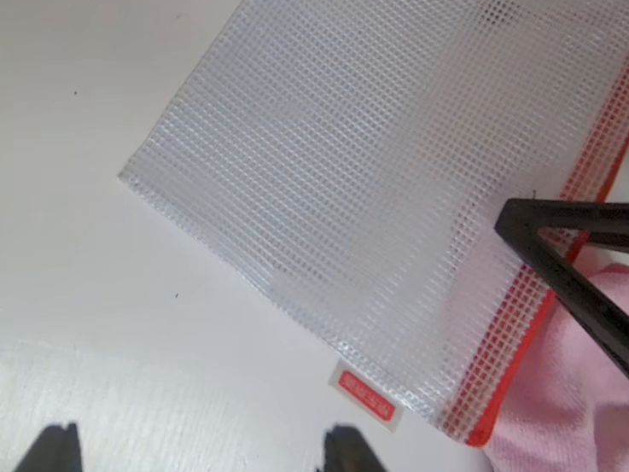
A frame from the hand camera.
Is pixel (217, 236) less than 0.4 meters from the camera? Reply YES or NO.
YES
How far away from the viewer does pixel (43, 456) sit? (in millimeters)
Looks like 84 millimeters.
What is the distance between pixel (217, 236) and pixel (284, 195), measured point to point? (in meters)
About 0.037 meters.
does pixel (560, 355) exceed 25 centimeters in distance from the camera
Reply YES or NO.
YES
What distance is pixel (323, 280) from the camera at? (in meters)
0.290 meters or so.
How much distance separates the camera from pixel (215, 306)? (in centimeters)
That's 26.3 centimeters.
